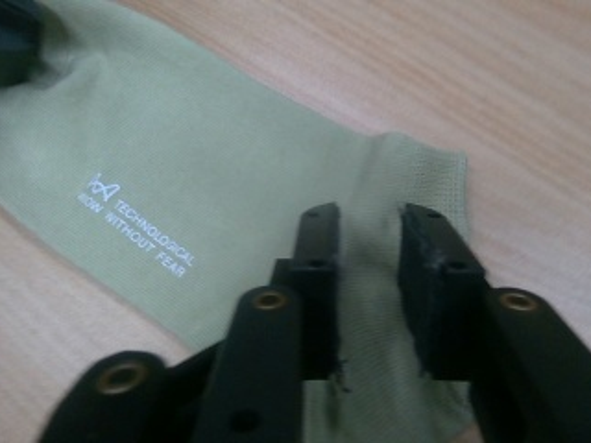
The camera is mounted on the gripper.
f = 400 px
[request] Distance of the surface at (355, 35) from the lens? Report lengths in cm. Tell me briefly.
[reply] 14.4 cm from the camera.
[request] Measure the surface at (84, 235) to the surface at (139, 250), straight line. Report lengths in cm. Tell me briefly.
[reply] I'd say 2.2 cm.
[request] How much distance separates the camera from the surface at (248, 203)? Report lengths in cm. Tell me briefly.
[reply] It's 10.7 cm away.
[request] Is the surface at (84, 235) nearer to the camera than the surface at (220, 323), or the other way round? Tell me briefly.
[reply] The surface at (220, 323) is nearer.
[request] What's the z-distance of the surface at (307, 181) from the camera? Report lengths in cm. Tell me briefly.
[reply] That's 10.9 cm.
[request] How far are the surface at (185, 200) and the surface at (307, 181) from each other? Report lengths in cm. Tell me briefly.
[reply] Just about 3.2 cm.
[request] Depth reading at the surface at (185, 200)? Report lengths in cm. Tell me briefly.
[reply] Approximately 10.9 cm.
